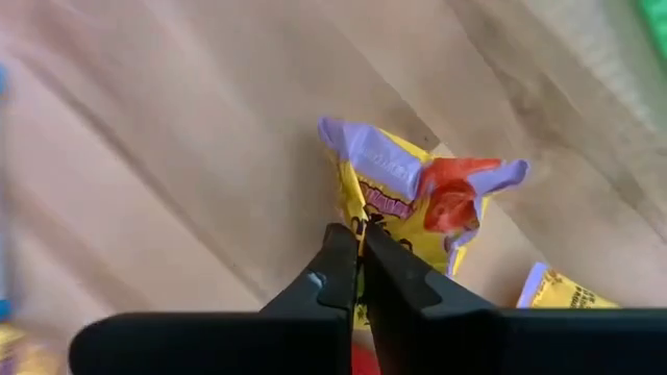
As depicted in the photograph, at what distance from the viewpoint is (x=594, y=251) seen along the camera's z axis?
0.428ft

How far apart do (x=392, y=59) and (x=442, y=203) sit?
0.191 ft

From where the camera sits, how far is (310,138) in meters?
0.13

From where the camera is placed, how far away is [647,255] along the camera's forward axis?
131 millimetres

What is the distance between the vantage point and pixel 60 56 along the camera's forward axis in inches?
4.88

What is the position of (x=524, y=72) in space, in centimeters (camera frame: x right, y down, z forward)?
(7.3, -4.3, 12.6)

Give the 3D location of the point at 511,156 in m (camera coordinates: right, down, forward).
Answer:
(0.068, -0.011, 0.128)

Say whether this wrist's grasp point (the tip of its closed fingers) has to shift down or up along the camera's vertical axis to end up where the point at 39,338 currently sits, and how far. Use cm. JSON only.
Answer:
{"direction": "down", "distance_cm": 3.8}

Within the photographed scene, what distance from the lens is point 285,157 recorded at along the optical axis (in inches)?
5.00

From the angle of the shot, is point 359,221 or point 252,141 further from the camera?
point 252,141

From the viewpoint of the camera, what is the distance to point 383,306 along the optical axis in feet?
0.26

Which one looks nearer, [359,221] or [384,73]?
[359,221]

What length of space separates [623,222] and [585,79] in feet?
0.19

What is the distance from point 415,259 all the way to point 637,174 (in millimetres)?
112

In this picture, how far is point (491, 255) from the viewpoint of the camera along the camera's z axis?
0.427 ft

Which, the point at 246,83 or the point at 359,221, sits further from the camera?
the point at 246,83

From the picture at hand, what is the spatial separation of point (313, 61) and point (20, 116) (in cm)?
11.1

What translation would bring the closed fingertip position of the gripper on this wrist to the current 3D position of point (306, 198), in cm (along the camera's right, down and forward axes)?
(-2.0, -1.4, 1.9)

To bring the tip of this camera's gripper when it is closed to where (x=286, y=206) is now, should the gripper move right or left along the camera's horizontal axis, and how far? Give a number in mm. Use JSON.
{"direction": "left", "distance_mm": 28}

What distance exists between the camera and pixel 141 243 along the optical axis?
12.8cm

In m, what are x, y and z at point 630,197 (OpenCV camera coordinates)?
(0.116, 0.005, 0.129)

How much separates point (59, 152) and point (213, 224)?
6.3 cm

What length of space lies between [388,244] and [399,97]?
6.2cm

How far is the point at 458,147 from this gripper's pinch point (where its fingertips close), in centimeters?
5.3

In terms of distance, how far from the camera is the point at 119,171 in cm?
12.7
